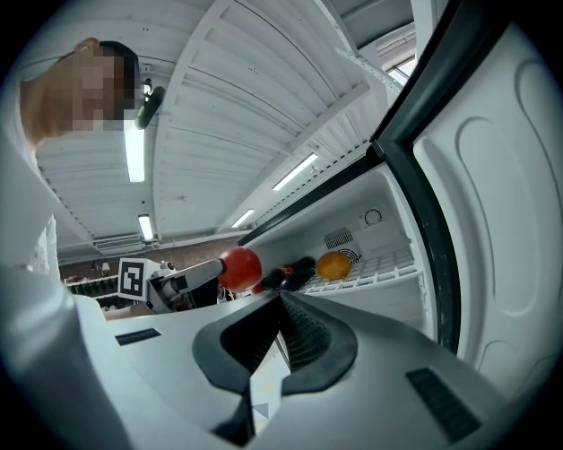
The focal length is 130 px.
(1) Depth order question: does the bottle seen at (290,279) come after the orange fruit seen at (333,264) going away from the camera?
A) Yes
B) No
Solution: A) Yes
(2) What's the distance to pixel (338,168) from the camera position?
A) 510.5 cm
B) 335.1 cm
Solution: B) 335.1 cm
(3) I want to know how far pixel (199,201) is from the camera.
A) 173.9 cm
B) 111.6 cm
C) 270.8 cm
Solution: C) 270.8 cm
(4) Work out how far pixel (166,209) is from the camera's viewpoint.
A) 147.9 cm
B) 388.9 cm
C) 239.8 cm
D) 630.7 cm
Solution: C) 239.8 cm
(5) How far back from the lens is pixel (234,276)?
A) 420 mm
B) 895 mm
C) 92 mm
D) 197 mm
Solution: D) 197 mm
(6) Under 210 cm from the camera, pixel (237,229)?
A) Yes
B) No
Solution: B) No
